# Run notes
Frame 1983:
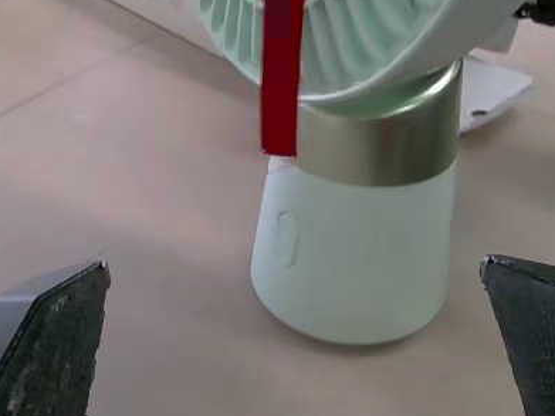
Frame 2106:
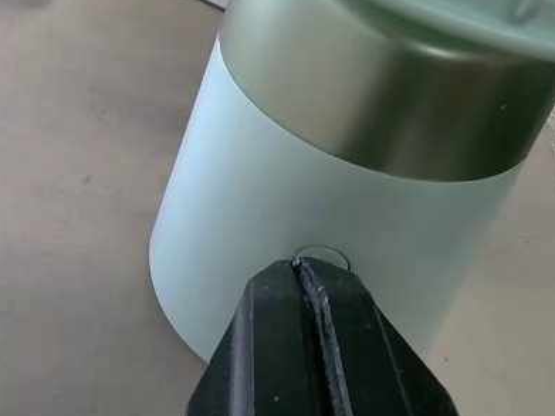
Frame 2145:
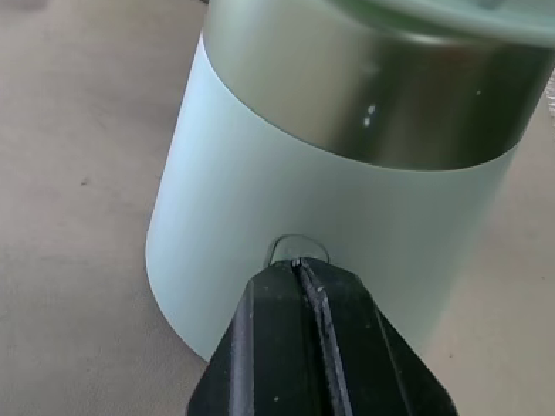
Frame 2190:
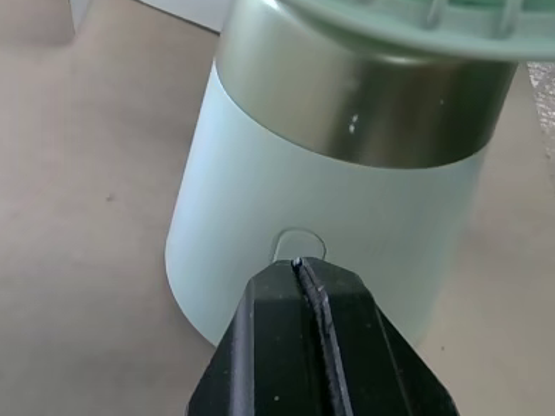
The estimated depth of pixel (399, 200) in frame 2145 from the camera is 9.8 cm.
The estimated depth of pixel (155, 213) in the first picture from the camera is 24.2 cm.
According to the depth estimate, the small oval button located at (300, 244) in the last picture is 11.3 cm from the camera.
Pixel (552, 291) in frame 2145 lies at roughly 15.9 cm from the camera.
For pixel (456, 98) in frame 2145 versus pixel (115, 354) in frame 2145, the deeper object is pixel (115, 354) in frame 2145.
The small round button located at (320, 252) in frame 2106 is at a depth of 9.9 cm.
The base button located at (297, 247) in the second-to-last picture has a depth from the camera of 10.2 cm.
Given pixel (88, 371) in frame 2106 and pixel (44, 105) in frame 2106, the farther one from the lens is pixel (44, 105) in frame 2106.
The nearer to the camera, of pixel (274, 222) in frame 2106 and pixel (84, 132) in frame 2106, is pixel (274, 222) in frame 2106.
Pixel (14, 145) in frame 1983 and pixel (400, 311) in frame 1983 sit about 21.3 cm from each other.
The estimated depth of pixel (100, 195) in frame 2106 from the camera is 15.3 cm.
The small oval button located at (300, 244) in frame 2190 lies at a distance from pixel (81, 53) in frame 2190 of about 16.3 cm.
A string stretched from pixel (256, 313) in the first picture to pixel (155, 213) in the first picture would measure 7.1 cm.
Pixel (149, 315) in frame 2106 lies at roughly 13.0 cm from the camera.
